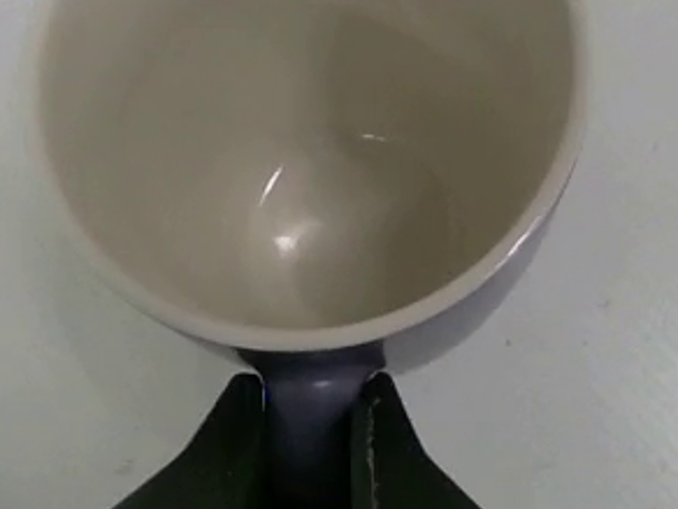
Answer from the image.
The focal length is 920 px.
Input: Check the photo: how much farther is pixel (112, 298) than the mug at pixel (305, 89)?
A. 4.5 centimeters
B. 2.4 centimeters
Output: A. 4.5 centimeters
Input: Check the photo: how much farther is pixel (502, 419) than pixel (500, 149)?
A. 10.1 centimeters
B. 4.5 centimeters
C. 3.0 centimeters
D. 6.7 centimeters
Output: B. 4.5 centimeters
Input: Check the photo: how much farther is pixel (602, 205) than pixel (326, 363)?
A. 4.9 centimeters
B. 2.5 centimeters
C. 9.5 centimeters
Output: C. 9.5 centimeters
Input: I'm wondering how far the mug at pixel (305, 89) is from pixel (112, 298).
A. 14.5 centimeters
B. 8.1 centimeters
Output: B. 8.1 centimeters
